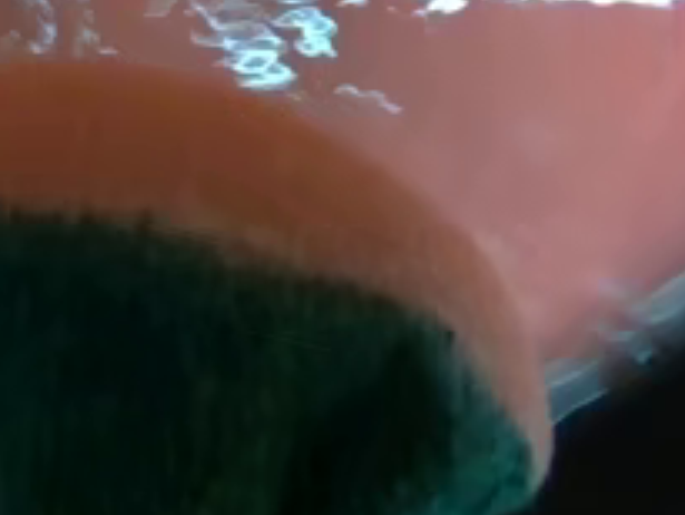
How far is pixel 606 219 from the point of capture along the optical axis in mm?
159

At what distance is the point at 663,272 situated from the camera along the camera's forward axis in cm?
16.7

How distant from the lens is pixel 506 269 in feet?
0.53

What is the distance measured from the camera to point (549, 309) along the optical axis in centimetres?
16.6

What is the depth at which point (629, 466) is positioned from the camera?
0.19 m

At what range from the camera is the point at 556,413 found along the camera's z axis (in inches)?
7.03

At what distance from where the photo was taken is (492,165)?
0.15 m

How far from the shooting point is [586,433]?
18.2 cm

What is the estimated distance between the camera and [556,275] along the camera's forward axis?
0.16 metres
